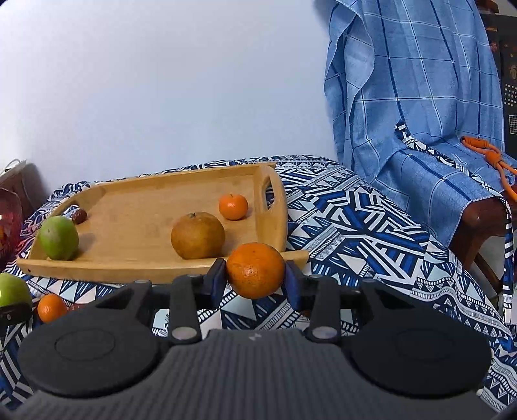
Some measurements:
the orange near 255,267 grasp width: 31 mm
Distance (the orange near 255,267, the blue cloth near 413,61): 641 mm
farther item, the green apple near 58,236 vs the blue cloth near 413,61: the blue cloth
